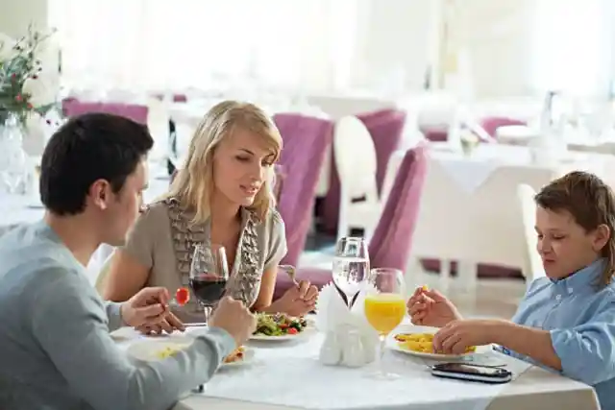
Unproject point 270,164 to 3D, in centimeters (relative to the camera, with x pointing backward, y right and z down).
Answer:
(-364, -9, -10)

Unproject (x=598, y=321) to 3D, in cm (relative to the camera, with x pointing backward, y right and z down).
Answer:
(-299, 60, 24)

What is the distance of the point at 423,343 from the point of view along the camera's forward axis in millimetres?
2916

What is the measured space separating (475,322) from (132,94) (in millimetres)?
8974

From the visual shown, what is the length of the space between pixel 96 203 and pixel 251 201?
3.73 feet

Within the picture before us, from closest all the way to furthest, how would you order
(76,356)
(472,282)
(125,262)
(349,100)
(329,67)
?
(76,356) → (125,262) → (472,282) → (349,100) → (329,67)

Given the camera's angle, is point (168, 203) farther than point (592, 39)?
No

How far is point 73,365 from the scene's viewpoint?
89.4 inches

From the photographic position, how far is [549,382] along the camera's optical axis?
264cm

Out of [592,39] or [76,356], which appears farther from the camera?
[592,39]

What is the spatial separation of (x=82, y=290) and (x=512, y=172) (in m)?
5.08

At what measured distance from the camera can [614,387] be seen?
3021 millimetres

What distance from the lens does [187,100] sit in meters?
12.3

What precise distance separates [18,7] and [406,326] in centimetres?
546

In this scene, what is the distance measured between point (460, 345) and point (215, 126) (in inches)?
42.2

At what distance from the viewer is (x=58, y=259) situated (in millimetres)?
2364

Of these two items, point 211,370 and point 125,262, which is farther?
point 125,262

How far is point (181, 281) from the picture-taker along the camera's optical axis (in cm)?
355

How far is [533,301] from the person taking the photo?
3338 mm

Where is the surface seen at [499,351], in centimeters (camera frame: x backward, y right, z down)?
(-302, 40, 31)

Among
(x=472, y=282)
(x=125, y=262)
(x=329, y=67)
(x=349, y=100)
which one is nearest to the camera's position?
(x=125, y=262)

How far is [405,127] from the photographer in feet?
34.6

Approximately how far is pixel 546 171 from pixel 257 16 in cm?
673
